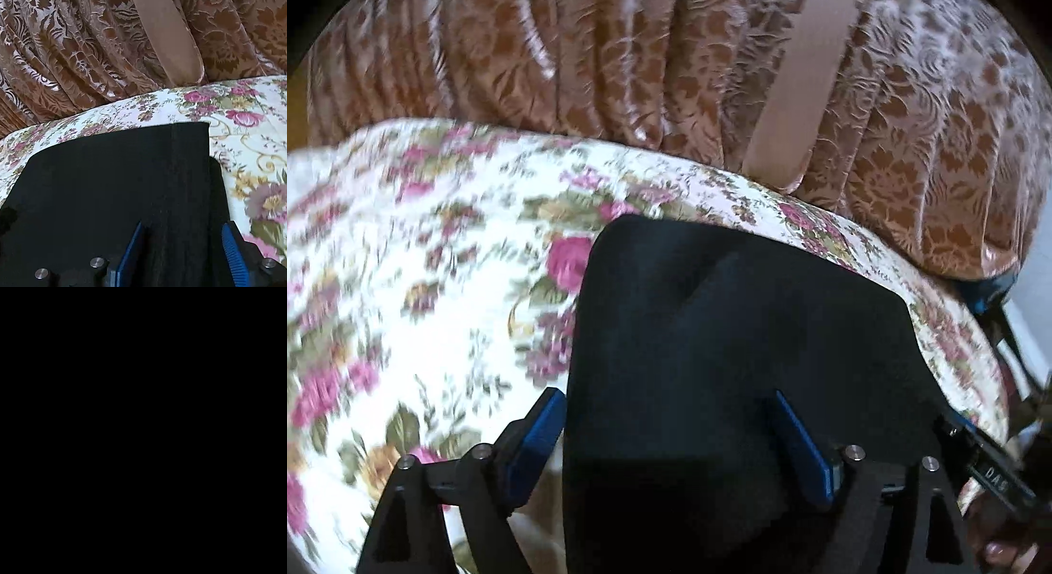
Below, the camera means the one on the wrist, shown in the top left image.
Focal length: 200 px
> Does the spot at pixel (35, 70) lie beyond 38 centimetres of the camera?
Yep.
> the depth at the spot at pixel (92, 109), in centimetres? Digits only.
59.0
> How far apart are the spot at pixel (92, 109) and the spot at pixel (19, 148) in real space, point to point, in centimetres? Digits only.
29.9
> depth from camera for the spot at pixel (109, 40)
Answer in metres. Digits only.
0.452
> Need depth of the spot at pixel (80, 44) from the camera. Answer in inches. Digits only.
19.6
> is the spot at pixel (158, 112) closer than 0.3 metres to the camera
Nope.
